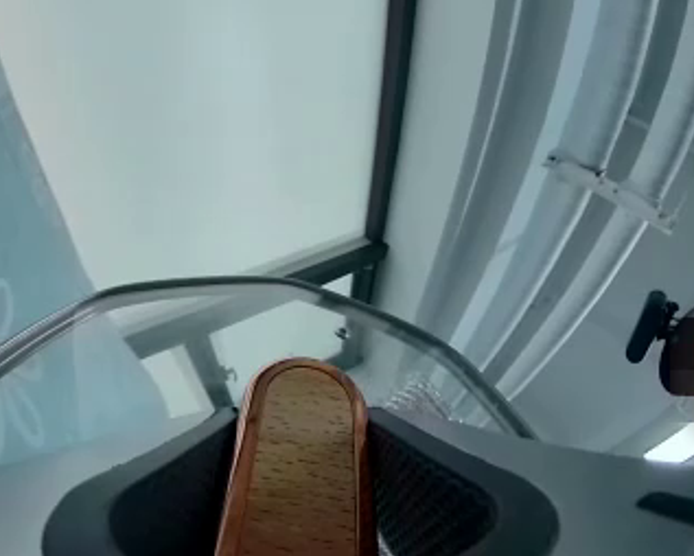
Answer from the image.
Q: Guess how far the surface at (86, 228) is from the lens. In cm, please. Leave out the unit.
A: 74.5
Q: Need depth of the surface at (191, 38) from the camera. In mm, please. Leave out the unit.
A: 630
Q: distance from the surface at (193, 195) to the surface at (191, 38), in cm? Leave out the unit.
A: 44.7
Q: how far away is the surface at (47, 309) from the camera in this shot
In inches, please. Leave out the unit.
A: 11.5
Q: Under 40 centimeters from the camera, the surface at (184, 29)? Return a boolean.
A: false
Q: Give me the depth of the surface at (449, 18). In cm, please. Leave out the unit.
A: 80.8
